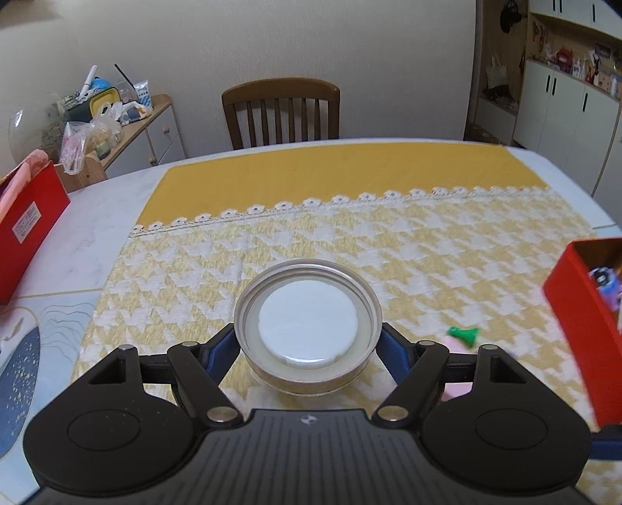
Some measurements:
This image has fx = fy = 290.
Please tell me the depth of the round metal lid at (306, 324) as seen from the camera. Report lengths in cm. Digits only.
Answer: 13.0
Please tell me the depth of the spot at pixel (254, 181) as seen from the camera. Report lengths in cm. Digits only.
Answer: 40.4
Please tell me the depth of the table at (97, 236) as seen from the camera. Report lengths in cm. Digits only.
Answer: 35.4
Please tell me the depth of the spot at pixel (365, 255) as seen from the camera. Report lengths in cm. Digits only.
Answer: 28.7
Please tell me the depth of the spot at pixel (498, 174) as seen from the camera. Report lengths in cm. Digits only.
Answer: 39.9
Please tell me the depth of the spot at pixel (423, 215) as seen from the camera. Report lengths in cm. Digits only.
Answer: 32.9
